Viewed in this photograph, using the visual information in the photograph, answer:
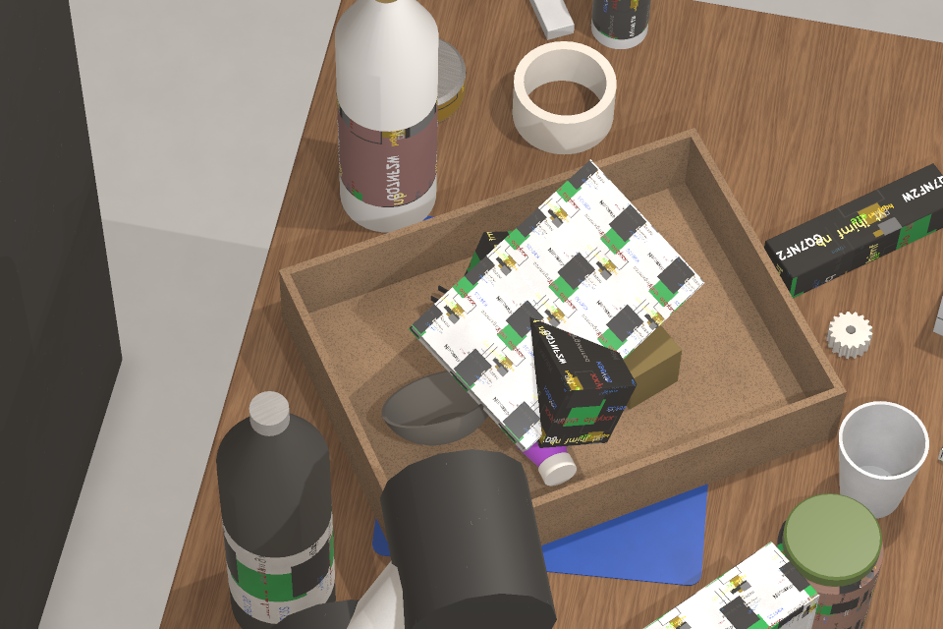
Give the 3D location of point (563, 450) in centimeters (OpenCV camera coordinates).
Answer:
(7.8, 11.6, 260.0)

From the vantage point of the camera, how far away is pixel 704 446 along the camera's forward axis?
100.92 inches

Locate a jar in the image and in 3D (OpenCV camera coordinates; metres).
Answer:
[835,556], at (0.290, 0.193, 2.434)

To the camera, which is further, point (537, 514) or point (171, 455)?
point (171, 455)

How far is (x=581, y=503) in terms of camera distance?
2.56 m

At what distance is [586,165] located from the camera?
2.58 meters

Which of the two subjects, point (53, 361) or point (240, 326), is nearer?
point (53, 361)

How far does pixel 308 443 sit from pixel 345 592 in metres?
0.26

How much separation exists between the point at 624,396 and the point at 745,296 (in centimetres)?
22.9

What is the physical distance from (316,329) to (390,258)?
91 mm

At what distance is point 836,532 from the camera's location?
2.45m

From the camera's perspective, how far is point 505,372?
8.384 feet

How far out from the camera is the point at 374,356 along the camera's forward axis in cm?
268.6

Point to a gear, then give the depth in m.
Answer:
(849, 335), 2.688 m

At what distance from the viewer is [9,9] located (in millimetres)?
2909

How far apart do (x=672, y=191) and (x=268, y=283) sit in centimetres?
37.9

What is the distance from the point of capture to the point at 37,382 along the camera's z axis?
3301 mm

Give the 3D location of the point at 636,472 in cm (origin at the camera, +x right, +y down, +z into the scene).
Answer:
(13.8, 13.2, 254.9)

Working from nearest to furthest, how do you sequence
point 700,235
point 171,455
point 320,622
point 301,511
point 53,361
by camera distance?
point 320,622
point 301,511
point 700,235
point 53,361
point 171,455
